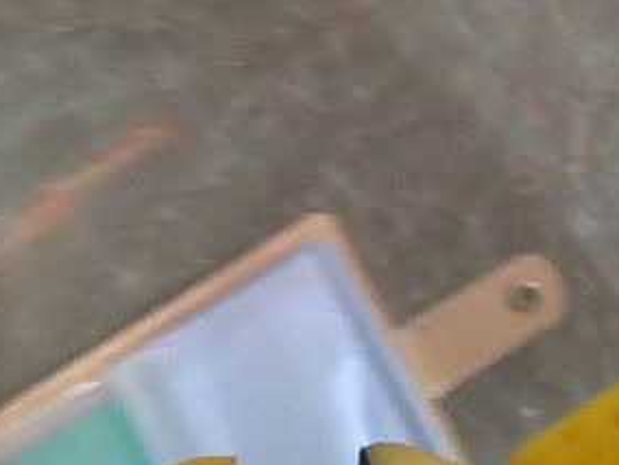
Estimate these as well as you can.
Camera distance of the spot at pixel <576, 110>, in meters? around 0.370 m
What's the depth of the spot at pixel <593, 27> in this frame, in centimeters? around 41.0 cm
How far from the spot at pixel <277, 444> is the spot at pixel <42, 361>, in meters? around 0.061 m
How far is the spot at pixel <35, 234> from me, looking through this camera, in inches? around 7.3 in
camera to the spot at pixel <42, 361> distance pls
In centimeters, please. around 17.9 cm
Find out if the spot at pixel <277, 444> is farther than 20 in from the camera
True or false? false
